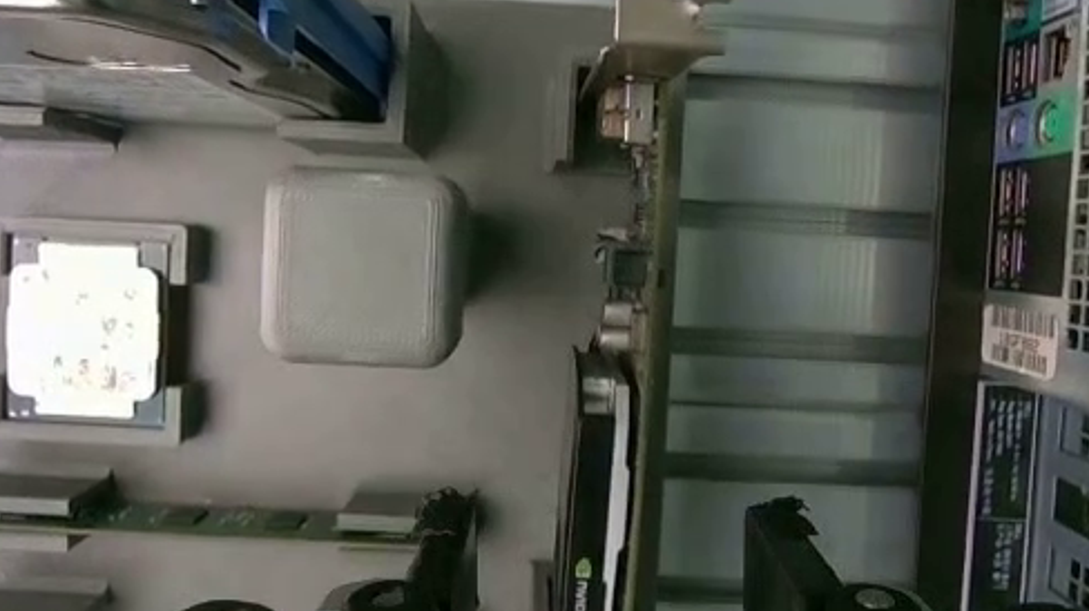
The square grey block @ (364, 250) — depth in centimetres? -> 12.8 cm
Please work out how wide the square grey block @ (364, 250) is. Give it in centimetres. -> 2.9 cm
